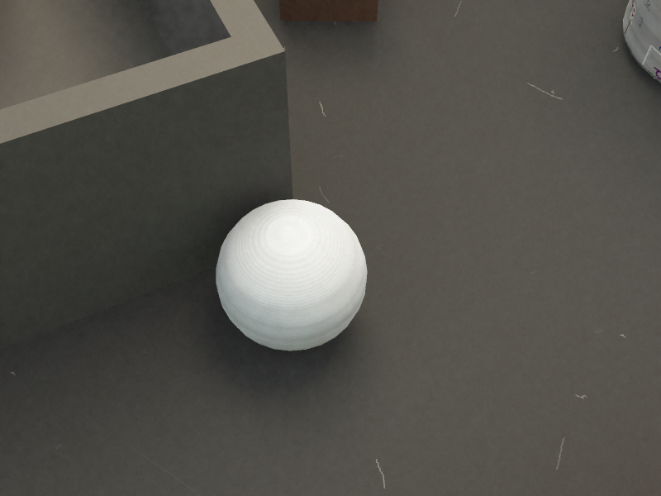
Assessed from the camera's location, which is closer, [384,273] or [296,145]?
[384,273]

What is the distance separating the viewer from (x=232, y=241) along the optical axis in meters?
0.202

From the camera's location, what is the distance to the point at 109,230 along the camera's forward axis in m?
0.202

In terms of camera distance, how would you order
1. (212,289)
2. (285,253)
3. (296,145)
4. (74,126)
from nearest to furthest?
(74,126), (285,253), (212,289), (296,145)

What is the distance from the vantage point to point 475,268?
0.237 meters

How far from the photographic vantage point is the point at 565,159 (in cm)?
26.0

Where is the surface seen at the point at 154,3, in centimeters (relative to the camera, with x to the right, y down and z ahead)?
(-6.0, -8.3, 27.2)

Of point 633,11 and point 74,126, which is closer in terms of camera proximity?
point 74,126

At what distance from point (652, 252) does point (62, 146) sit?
170 millimetres

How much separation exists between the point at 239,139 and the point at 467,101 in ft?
0.347

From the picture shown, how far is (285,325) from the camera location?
0.643 feet

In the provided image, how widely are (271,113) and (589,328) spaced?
109 millimetres

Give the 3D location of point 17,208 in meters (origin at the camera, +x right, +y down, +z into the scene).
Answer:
(-0.071, -0.009, 0.182)

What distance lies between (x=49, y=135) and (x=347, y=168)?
10.9cm

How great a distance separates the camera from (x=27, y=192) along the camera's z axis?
179mm

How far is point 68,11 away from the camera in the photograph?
0.291 meters

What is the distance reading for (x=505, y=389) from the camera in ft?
0.711
